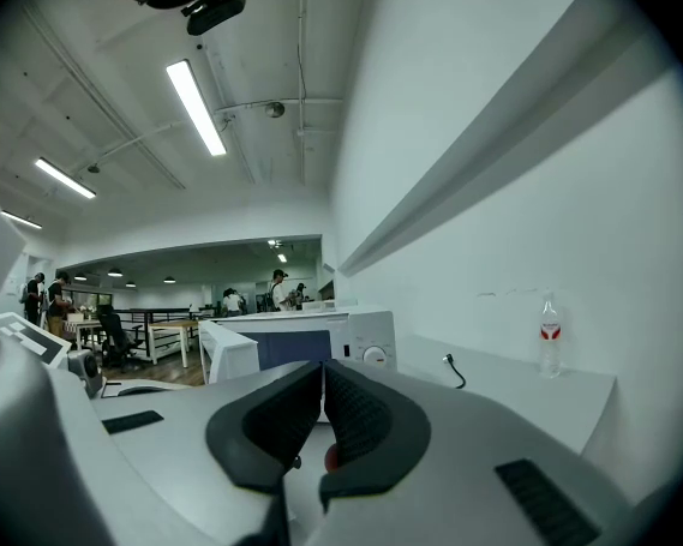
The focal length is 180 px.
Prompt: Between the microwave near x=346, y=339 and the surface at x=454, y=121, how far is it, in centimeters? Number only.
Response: 72.4

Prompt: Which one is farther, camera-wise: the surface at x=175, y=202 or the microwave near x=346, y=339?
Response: surface at x=175, y=202

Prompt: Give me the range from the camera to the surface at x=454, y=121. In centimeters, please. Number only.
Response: 44.1

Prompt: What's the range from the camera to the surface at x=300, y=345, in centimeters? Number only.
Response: 37.6

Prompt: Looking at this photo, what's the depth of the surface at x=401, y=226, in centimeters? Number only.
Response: 117.3

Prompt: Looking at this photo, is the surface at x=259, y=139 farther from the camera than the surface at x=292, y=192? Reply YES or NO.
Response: NO

